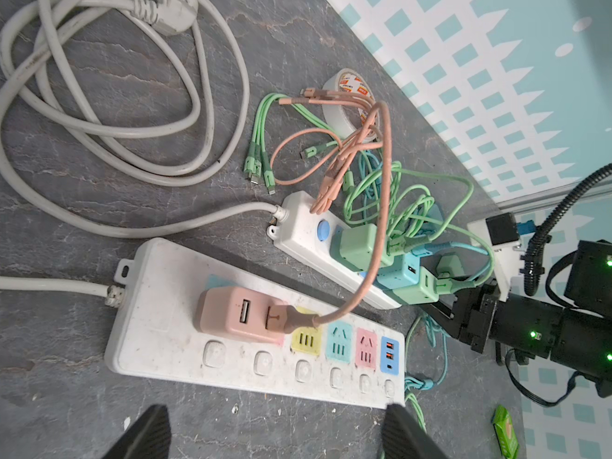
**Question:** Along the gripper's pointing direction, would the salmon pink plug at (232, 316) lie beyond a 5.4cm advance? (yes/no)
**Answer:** yes

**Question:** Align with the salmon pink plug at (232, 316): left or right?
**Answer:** left

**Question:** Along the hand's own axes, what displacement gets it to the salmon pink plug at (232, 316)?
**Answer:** 2.1cm left, 2.1cm down and 7.5cm forward

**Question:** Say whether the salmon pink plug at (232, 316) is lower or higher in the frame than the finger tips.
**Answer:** higher

